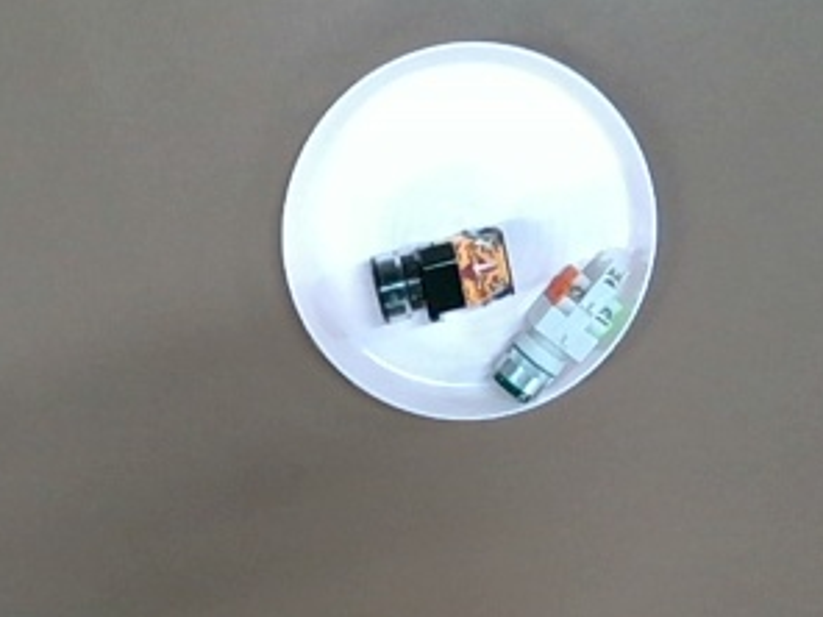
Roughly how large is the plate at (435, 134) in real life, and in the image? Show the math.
True size: about 18.6 cm
Edge pixels: (469, 43), (469, 421)
Size in the image = 421 - 43 = 378 px
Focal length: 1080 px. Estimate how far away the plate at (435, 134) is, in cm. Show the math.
Distance from the camera = focal length * true size / size in the image = 1080 * 18.6 / 378 = 53.1 cm
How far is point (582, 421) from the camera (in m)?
0.58
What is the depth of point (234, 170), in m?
0.55
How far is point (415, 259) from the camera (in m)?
0.54
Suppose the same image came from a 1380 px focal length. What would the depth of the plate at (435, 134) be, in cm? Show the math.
Distance from the camera = focal length * true size / size in the image = 1380 * 18.6 / 378 = 67.9 cm
